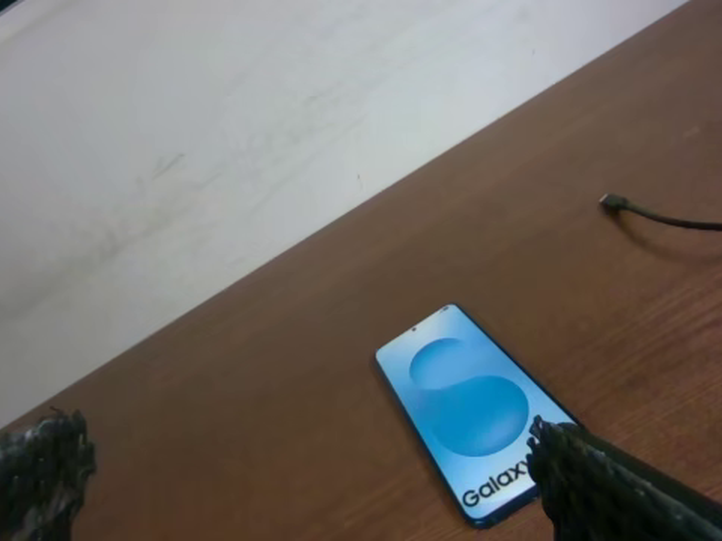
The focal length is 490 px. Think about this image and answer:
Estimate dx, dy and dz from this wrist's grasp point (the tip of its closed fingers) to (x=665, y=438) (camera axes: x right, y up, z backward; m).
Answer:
(0.153, -0.046, -0.148)

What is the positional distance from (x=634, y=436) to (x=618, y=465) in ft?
0.67

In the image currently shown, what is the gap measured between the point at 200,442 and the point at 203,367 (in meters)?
0.11

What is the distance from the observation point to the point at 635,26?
0.65 metres

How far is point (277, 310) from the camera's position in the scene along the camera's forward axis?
524 mm

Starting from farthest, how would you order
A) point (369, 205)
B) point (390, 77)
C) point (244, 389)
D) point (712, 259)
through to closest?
point (369, 205) → point (390, 77) → point (244, 389) → point (712, 259)

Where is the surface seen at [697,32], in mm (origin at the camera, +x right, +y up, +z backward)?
(374, 266, -573)

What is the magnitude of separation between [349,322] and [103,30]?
15.60 inches

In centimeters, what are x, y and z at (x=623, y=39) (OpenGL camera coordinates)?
(33.6, 29.7, -65.3)

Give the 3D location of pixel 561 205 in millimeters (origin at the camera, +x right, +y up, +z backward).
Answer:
(171, 56, -434)

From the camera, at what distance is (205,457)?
15.23 inches

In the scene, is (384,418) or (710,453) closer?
(710,453)

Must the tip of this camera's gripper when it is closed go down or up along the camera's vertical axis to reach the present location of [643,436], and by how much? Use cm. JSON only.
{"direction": "down", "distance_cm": 4.7}

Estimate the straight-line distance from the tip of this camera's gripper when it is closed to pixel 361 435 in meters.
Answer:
0.25

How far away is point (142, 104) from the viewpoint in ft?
1.72

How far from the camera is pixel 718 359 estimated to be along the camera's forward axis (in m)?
0.26

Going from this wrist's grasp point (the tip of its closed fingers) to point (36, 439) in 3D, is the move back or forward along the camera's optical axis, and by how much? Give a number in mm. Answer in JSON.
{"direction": "back", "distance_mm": 19}

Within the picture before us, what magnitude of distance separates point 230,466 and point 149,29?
44.5 cm

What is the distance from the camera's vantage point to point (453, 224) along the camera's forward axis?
0.49 metres

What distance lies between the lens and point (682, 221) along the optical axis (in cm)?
34.7

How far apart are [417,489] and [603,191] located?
290mm

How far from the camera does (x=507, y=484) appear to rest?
249mm

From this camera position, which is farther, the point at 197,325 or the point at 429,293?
the point at 197,325

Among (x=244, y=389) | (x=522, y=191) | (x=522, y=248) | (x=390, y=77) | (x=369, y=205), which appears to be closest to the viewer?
(x=522, y=248)

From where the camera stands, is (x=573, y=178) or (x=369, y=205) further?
(x=369, y=205)

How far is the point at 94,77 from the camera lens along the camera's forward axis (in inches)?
19.70

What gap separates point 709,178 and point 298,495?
0.37 metres
